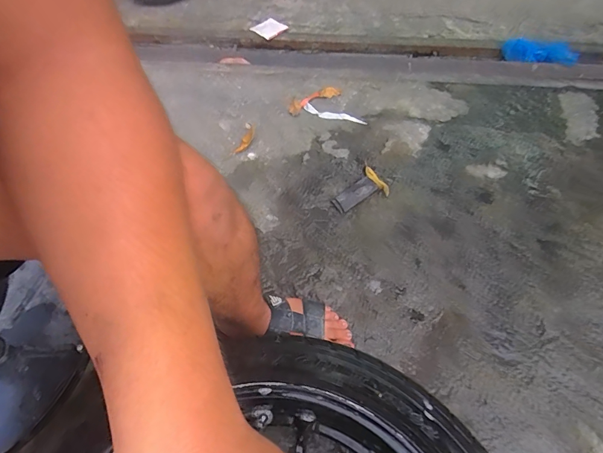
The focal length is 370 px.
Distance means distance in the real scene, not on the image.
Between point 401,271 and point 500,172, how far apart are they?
40.9cm

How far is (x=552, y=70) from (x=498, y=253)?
0.838 metres

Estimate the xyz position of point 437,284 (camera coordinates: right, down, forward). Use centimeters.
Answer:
(27.8, 11.9, 76.6)

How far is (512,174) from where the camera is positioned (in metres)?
0.946

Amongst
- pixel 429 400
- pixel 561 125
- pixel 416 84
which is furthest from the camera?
pixel 416 84

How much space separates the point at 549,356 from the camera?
0.686 meters

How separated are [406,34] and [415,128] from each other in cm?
58.6

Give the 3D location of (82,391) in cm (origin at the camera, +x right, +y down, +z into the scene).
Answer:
(-38.3, 28.7, 65.5)

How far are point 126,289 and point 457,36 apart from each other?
61.39 inches

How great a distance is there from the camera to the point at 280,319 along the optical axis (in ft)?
2.127

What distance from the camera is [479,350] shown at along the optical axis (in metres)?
0.691

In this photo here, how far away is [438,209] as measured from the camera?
0.872 m

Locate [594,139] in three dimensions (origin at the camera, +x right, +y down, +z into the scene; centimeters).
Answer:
(81.1, -23.9, 103.6)

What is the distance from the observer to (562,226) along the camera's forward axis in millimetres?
844

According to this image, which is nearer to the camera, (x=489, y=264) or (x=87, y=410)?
(x=87, y=410)

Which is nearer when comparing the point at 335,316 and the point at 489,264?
the point at 335,316

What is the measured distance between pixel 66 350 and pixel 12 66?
1.949 ft

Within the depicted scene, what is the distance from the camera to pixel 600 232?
837mm

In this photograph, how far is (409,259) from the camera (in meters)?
0.801

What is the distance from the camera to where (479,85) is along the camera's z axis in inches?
46.99

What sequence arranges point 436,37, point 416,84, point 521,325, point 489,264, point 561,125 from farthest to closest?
point 436,37 → point 416,84 → point 561,125 → point 489,264 → point 521,325

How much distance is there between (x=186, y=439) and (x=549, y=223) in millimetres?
934

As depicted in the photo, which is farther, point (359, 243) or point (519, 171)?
point (519, 171)
